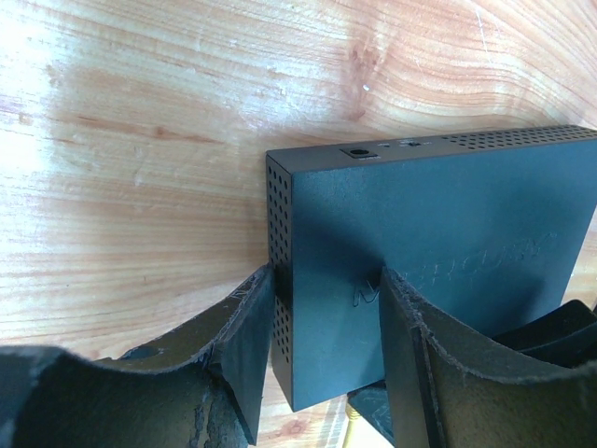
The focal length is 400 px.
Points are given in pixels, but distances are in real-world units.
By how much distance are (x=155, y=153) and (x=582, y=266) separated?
26.9 cm

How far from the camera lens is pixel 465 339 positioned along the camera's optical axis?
8.1cm

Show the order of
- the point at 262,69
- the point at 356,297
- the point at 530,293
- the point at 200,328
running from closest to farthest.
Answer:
the point at 200,328 → the point at 262,69 → the point at 356,297 → the point at 530,293

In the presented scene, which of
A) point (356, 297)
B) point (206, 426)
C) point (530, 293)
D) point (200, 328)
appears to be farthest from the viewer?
point (530, 293)

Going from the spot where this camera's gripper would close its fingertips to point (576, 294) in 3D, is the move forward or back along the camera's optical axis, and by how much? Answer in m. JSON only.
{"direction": "forward", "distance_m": 0.116}

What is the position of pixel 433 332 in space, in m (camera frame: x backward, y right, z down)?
(-0.085, 0.029, 0.023)

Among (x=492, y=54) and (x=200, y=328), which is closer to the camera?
(x=200, y=328)

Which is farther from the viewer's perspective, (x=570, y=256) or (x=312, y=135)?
(x=570, y=256)

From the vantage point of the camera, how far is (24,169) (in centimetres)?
11.3

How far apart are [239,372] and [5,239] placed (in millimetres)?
82

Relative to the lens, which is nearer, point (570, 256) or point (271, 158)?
point (271, 158)

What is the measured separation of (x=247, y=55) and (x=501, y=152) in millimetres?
96

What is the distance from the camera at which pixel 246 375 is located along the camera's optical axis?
92 millimetres

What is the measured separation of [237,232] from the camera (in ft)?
0.477

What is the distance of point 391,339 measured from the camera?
0.372 ft

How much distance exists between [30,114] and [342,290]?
10.5cm

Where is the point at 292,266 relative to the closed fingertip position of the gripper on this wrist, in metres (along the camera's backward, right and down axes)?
(0.019, -0.012, -0.005)

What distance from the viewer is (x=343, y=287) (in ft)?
0.464

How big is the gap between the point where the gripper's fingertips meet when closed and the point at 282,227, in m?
0.029

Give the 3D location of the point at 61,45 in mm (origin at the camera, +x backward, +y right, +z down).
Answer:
(-105, -59, -45)

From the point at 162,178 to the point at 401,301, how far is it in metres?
0.081

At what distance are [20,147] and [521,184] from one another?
169mm

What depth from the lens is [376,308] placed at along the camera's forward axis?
0.500 ft

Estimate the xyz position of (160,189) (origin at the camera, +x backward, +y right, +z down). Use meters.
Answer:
(-0.129, -0.043, -0.011)

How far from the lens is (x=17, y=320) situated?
129 mm

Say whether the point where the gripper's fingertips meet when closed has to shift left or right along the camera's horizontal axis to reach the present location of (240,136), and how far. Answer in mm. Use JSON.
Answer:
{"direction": "left", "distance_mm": 29}

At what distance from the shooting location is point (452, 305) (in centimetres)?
17.1
